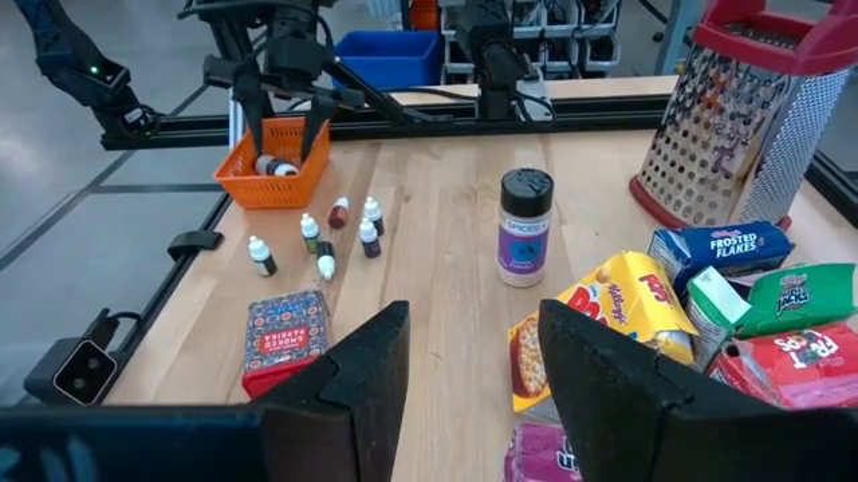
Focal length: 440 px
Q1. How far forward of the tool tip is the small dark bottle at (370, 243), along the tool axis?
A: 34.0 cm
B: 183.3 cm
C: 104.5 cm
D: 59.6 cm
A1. A

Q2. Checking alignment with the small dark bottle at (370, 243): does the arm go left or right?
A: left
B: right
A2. A

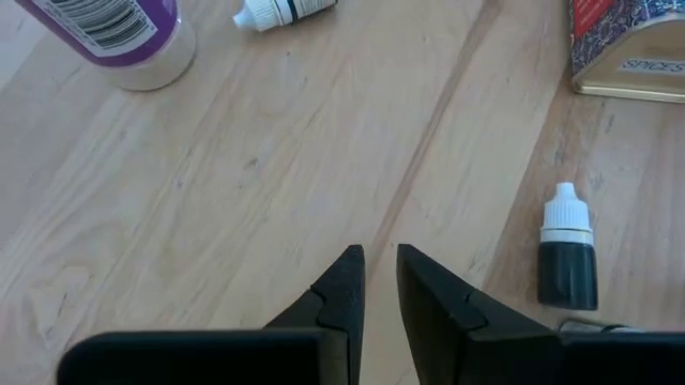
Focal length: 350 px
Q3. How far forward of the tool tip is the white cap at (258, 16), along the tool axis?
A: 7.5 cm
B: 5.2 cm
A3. A

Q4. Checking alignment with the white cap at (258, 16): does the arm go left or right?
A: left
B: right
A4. A

